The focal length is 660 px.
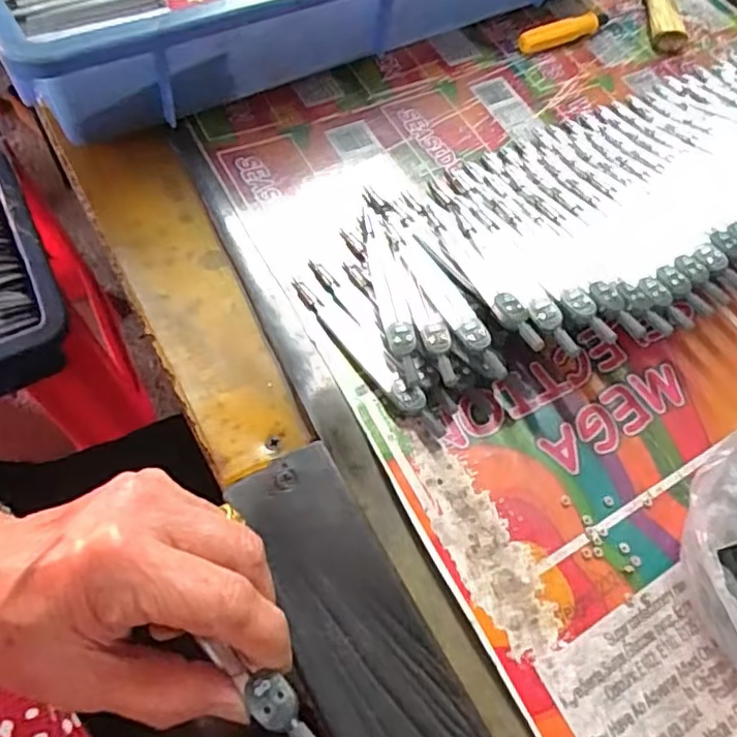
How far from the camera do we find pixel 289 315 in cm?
34.0

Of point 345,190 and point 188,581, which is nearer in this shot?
point 188,581

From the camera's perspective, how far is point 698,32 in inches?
19.27

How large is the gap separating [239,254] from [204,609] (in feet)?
0.640

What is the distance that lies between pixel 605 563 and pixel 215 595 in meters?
0.175

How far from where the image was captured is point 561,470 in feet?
1.051

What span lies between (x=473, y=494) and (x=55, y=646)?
0.174 meters

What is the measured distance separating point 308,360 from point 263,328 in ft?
0.098

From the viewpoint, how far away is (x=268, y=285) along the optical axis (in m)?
0.346

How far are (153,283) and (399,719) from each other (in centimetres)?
22.8

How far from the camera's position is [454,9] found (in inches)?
16.62

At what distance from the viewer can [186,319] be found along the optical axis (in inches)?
13.11

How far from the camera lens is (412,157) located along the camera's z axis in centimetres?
40.2

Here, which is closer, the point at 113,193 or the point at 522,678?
the point at 522,678

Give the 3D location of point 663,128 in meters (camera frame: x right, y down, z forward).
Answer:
(0.196, -0.160, 0.413)

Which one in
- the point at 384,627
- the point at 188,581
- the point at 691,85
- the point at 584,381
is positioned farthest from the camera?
the point at 691,85

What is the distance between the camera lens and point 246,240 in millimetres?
360

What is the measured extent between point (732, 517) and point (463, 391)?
5.13 inches

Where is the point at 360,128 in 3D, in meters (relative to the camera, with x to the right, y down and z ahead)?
(-0.005, -0.155, 0.407)

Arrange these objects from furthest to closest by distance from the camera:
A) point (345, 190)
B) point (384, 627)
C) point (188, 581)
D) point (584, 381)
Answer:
point (345, 190)
point (584, 381)
point (384, 627)
point (188, 581)

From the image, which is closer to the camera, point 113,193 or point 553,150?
point 113,193

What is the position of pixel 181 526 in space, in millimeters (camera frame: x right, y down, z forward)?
(-62, 51, 231)

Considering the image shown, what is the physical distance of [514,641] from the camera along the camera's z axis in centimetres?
28.3
